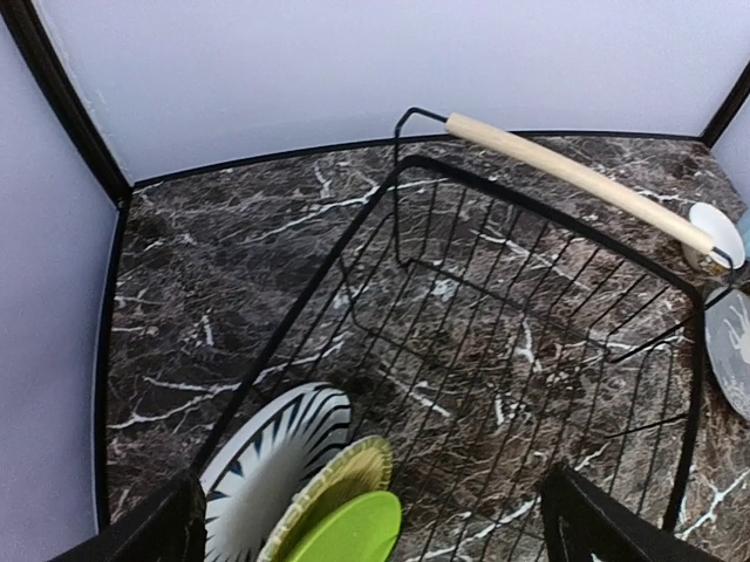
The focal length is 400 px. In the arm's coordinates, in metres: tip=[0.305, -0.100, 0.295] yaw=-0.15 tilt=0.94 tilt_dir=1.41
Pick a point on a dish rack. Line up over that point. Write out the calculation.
Dish rack: pixel (498, 338)
Spot straight below the gripper: (368, 492)
Offset right in the picture ≈ 0.144 m
Offset up in the picture ≈ 0.153 m
Picture right, in the arm's axes = (cos(yaw), sin(yaw)) = (cos(-0.15), sin(-0.15)) = (0.989, -0.149)
Picture up, in the arm's axes = (-sin(yaw), cos(yaw)) = (0.149, 0.989)
Move = offset right · picture right + offset up · picture up = 0.144 · (0.989, -0.149) + 0.153 · (0.149, 0.989) = (0.165, 0.130) m
New position = tip + move = (0.305, -0.100) + (0.165, 0.130) = (0.470, 0.030) m
Length of the move = √(0.165² + 0.130²) = 0.210 m
Lined up before the move (within 0.02 m)? 0.210 ≥ 0.02, so no
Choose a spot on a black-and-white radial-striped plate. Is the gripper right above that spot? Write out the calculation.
Black-and-white radial-striped plate: pixel (287, 441)
Spot straight below the gripper: (368, 492)
Offset right in the picture ≈ -0.050 m
Offset up in the picture ≈ 0.032 m
Picture right, in the arm's axes = (cos(yaw), sin(yaw)) = (cos(-0.15), sin(-0.15)) = (0.989, -0.149)
Picture up, in the arm's axes = (-sin(yaw), cos(yaw)) = (0.149, 0.989)
Move = offset right · picture right + offset up · picture up = -0.050 · (0.989, -0.149) + 0.032 · (0.149, 0.989) = (-0.045, 0.039) m
New position = tip + move = (0.305, -0.100) + (-0.045, 0.039) = (0.260, -0.061) m
Length of the move = √((-0.045)² + 0.039²) = 0.060 m
Lined up (within 0.02 m)? 0.060 ≥ 0.02, so no
